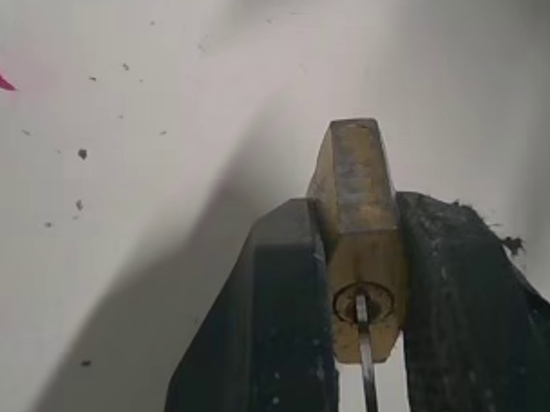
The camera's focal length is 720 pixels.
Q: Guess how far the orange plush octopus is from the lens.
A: I don't see the orange plush octopus anywhere in the frame.
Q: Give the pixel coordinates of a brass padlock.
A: (355, 206)
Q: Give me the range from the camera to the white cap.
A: I don't see any white cap in this image.
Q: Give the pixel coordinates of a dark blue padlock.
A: I'd need a view that shows the dark blue padlock, and this one doesn't.
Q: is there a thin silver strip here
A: yep
